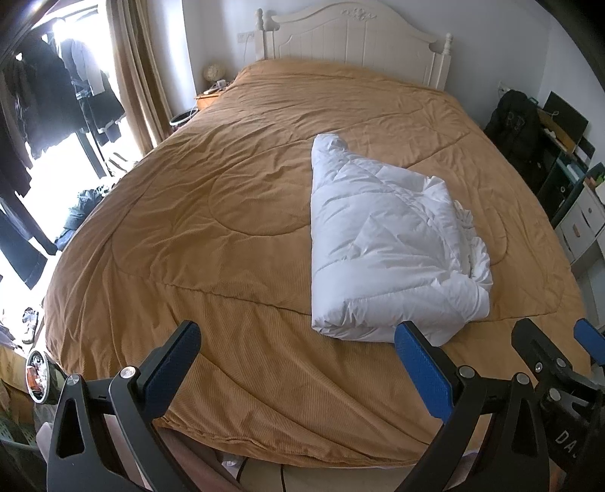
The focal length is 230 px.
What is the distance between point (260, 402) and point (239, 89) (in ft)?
4.97

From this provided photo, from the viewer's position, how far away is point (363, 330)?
315 mm

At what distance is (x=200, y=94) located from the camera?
5.024ft

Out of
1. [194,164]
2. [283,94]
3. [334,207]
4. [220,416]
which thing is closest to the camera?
[220,416]

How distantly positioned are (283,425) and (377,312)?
21.3 centimetres

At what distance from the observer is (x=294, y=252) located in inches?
17.94

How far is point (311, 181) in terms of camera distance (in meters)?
0.58

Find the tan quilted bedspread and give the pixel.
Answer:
(211, 234)

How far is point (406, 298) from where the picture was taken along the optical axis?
0.908ft

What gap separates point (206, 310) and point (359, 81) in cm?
163.5

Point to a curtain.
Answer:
(135,72)

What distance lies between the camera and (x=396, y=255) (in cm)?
31.0

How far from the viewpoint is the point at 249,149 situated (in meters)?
0.68

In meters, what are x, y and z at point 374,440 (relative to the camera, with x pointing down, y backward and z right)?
(0.283, -0.253, 0.114)

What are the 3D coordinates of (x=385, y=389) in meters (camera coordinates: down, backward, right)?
(0.212, -0.301, 0.134)

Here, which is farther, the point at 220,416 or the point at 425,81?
the point at 425,81

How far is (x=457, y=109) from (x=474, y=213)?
1.22 meters

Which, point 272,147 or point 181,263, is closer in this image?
point 181,263

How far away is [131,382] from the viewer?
61 millimetres
